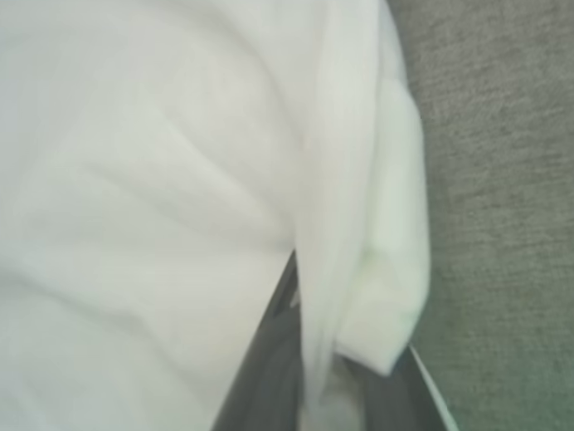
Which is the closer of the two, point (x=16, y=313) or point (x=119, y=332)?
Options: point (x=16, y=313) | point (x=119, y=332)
point (x=119, y=332)
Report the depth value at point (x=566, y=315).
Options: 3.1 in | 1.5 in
3.1 in
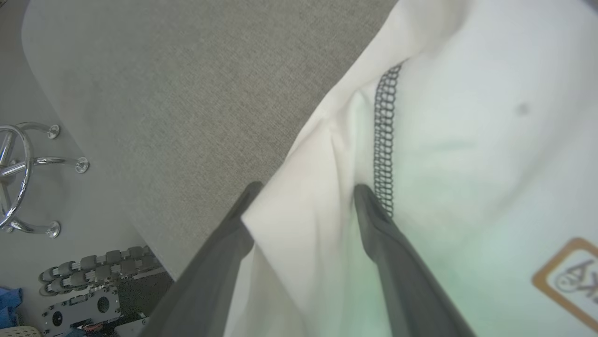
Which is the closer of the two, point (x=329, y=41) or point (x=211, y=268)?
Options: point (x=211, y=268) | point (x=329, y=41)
point (x=211, y=268)
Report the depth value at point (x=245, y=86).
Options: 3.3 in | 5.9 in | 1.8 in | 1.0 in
5.9 in
